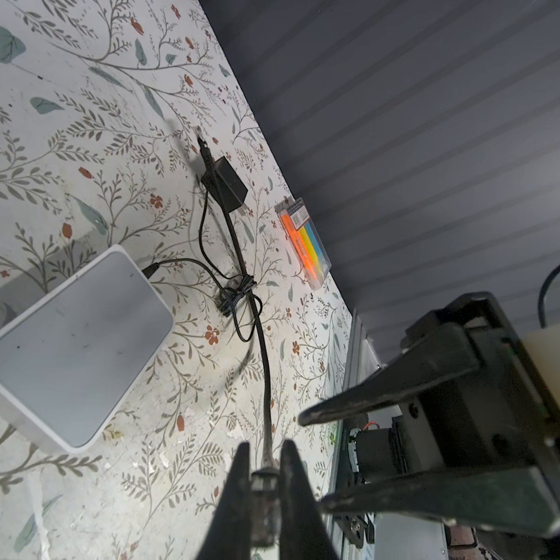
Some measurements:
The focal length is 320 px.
In this photo, which edge of the switch seen at (78, 349) faces toward the black power adapter seen at (224, 187): left or right? -> Right.
If the camera focused exactly on the switch seen at (78, 349), would the black power adapter seen at (224, 187) be blurred because it lies in front of the focus or behind the focus? -> Behind the focus.
Loading items starting from the right side of the image, is the black power adapter seen at (224, 187) loaded before or after the switch seen at (78, 349)? -> Before.
If the switch seen at (78, 349) is ranked as less distant from the camera than the black power adapter seen at (224, 187), is that ranking correct or wrong? -> Correct.
If a loop walks image rows from top to bottom, which of the black power adapter seen at (224, 187) or the switch seen at (78, 349) does it hit first? -> The black power adapter.
